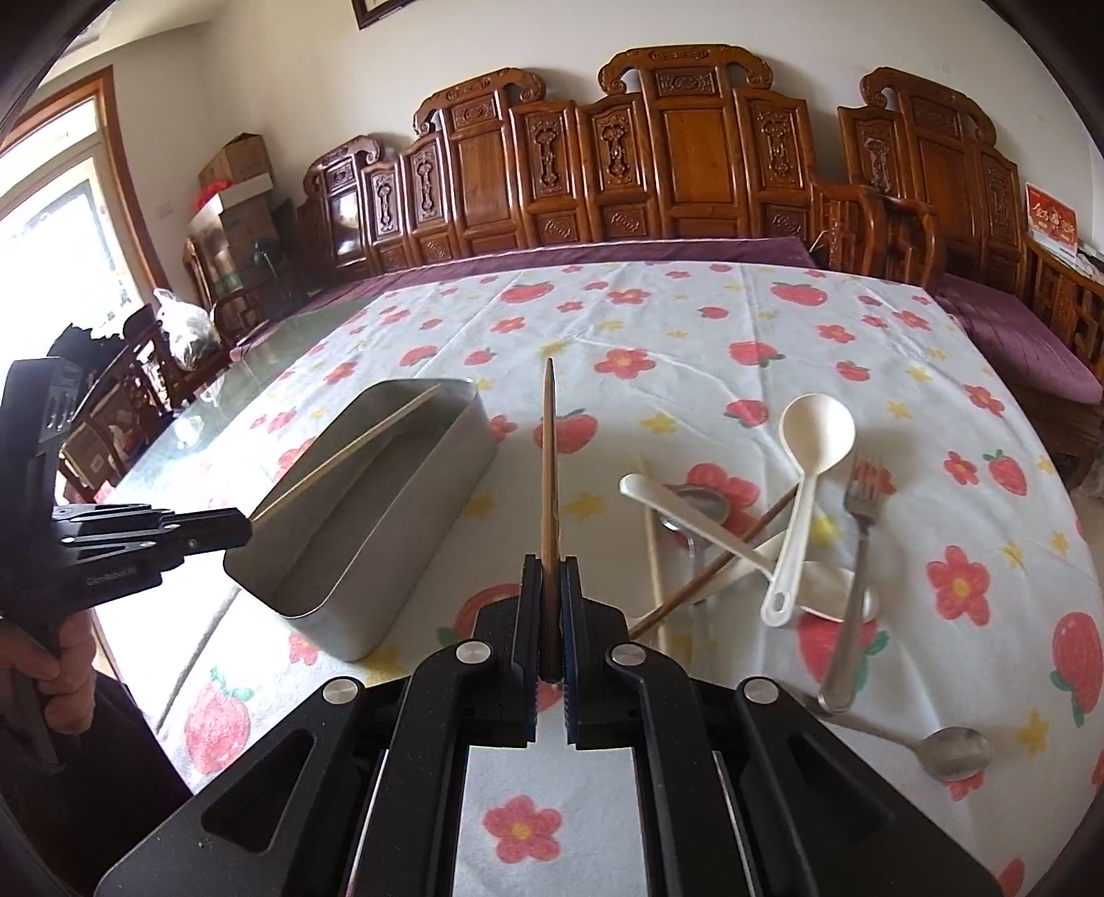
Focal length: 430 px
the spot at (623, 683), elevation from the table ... 11.7 centimetres
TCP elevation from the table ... 8.9 centimetres
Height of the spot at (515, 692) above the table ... 12.3 centimetres
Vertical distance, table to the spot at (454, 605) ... 0.0 centimetres
